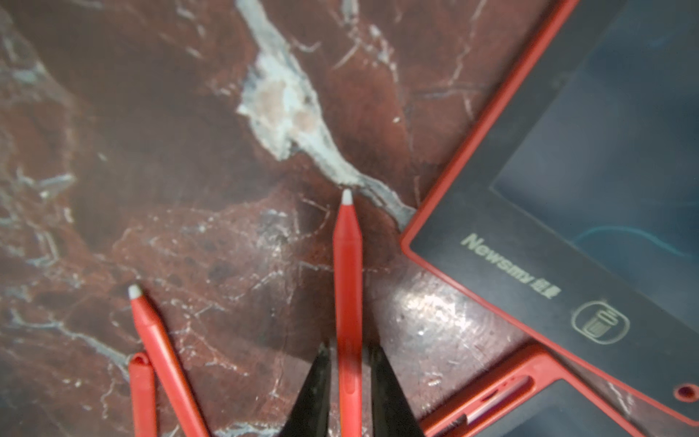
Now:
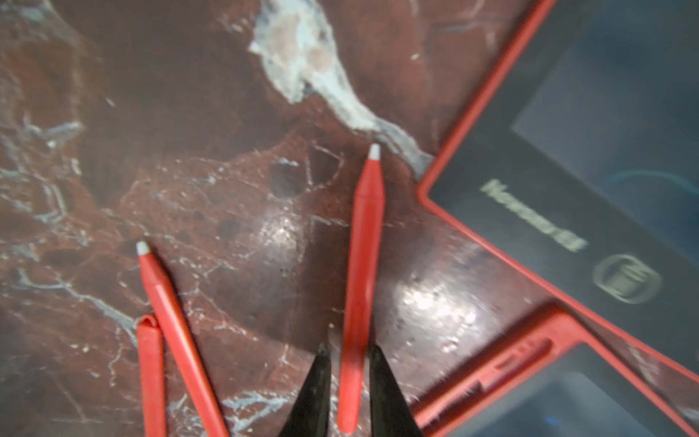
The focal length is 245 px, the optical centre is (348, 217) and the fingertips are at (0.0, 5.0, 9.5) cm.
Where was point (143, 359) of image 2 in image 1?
[135, 394]
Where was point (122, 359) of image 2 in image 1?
[114, 393]
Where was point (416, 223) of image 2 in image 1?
[401, 270]
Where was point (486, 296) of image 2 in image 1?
[469, 336]
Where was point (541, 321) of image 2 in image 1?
[522, 359]
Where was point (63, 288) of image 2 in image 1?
[55, 327]
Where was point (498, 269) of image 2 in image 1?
[479, 312]
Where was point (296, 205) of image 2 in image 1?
[284, 252]
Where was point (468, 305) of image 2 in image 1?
[452, 344]
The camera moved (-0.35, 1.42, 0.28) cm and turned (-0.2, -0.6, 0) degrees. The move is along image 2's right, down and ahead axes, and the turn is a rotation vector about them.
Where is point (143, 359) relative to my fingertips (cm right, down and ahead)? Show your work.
In image 1: (135, 394)
Lens distortion: small, but non-square pixels can throw off triangulation
Depth by eye ≈ 9.9 cm
Right of the camera ≈ -8.4 cm
Down from the camera ≈ 5.4 cm
From the fingertips = (right, down, depth) − fingertips = (-8.4, 5.4, 9.9) − (0.0, 5.0, 9.5) = (-8.4, 0.4, 0.4) cm
Would the fingertips close on that exact spot? no
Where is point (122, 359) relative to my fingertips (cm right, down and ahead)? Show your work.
In image 1: (114, 393)
Lens distortion: small, but non-square pixels can throw off triangulation
Depth by eye ≈ 10.6 cm
Right of the camera ≈ -9.8 cm
Down from the camera ≈ 5.8 cm
From the fingertips = (right, down, depth) − fingertips = (-9.8, 5.8, 10.6) − (0.0, 5.0, 9.5) = (-9.8, 0.8, 1.1) cm
Would the fingertips close on that exact spot? no
